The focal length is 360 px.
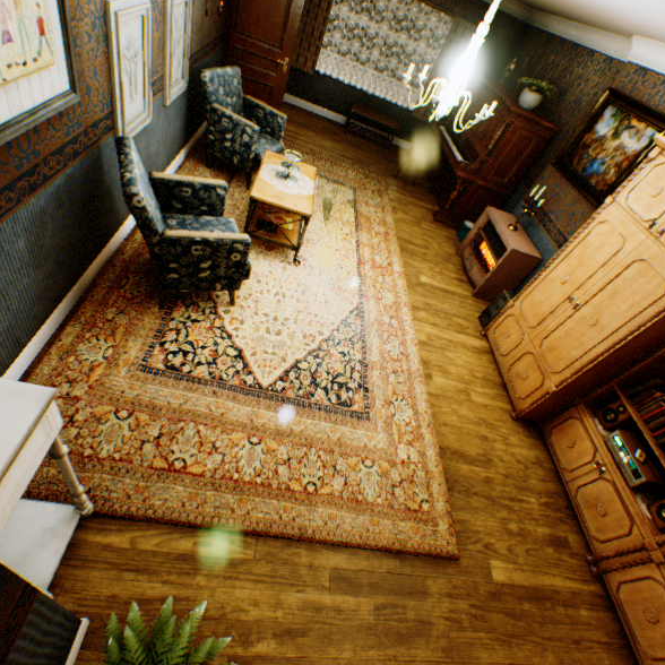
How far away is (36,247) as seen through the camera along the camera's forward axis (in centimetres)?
241

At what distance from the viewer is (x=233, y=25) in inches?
238

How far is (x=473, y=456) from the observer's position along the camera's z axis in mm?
3521

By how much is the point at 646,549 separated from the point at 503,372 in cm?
201

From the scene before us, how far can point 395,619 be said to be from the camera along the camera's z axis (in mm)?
2376

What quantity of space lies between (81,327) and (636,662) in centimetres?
505

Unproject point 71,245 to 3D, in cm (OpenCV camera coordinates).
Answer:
(-207, -69, 284)

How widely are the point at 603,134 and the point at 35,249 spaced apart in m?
6.14

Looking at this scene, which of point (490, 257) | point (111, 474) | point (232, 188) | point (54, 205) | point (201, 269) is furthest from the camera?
point (490, 257)

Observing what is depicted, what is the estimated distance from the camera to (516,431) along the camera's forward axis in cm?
395

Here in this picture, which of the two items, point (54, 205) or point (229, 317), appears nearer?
point (54, 205)

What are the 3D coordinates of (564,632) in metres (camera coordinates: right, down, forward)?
(1.73, 2.25, 2.70)

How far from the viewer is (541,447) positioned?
3.92m

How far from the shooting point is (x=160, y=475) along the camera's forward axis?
2.42 meters

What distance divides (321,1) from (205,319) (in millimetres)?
7645

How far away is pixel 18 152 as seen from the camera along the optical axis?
2039mm

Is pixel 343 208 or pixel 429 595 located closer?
pixel 429 595

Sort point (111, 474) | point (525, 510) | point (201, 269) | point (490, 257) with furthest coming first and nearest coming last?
point (490, 257) → point (525, 510) → point (201, 269) → point (111, 474)

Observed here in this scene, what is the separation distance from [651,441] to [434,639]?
2.35m

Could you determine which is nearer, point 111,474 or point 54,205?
point 111,474

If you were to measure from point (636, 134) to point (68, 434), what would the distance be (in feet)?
20.5

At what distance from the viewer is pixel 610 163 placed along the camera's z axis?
444cm

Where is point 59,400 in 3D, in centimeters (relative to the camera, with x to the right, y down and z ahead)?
(-194, 49, 251)
